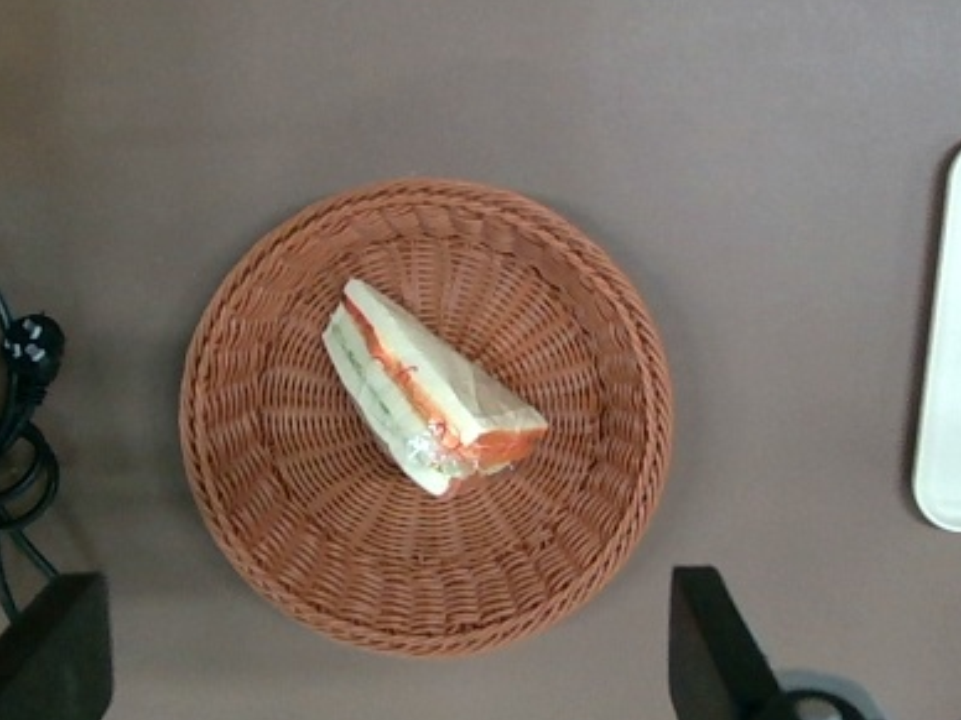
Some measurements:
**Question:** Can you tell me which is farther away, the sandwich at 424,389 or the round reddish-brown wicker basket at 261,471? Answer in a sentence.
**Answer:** Comparing how far the sandwich at 424,389 and the round reddish-brown wicker basket at 261,471 are from the camera, the farther is the round reddish-brown wicker basket.

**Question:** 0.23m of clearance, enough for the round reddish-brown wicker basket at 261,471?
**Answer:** no

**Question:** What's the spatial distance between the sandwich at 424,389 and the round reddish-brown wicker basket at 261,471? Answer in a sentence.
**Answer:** The vector from the sandwich at 424,389 to the round reddish-brown wicker basket at 261,471 has a length of 159mm.

